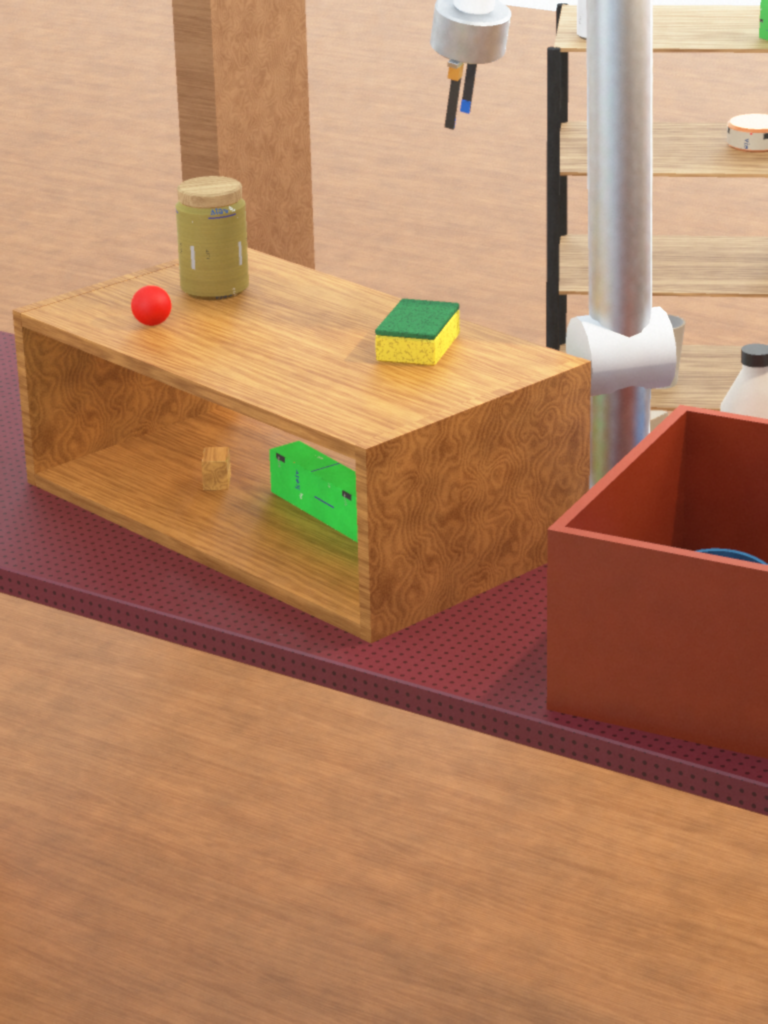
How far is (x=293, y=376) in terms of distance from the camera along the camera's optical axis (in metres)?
2.384

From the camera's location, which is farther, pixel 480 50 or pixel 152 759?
pixel 152 759

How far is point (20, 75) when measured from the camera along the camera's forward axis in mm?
6941

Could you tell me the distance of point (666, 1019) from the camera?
296.3 centimetres

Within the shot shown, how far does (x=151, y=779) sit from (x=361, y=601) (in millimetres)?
1268

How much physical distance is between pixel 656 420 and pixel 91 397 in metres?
1.474

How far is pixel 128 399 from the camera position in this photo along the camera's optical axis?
2.691 metres

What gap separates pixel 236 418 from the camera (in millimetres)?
2756

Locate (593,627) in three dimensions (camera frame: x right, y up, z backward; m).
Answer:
(0.175, -0.096, -2.126)

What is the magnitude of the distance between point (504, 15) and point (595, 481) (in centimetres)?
61.6

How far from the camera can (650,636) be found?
210.3 cm

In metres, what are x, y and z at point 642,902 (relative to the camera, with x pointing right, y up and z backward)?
(0.323, -0.488, -3.187)

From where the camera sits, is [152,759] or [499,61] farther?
[499,61]

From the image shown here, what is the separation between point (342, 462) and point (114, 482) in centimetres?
23.6

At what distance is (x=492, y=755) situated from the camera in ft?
11.577

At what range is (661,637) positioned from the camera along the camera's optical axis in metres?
2.099
